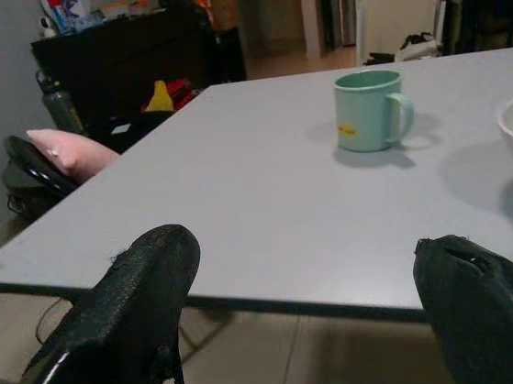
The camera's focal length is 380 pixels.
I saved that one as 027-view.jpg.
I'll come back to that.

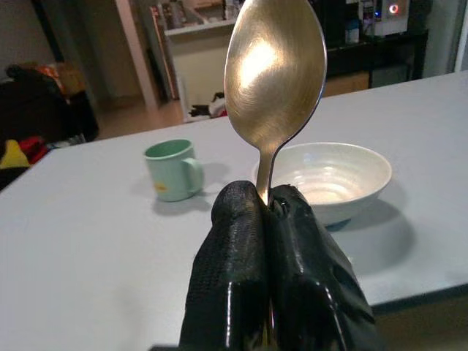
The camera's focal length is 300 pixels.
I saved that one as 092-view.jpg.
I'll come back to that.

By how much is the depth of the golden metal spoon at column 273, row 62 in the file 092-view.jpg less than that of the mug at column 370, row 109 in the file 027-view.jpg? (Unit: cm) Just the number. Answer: 29.7
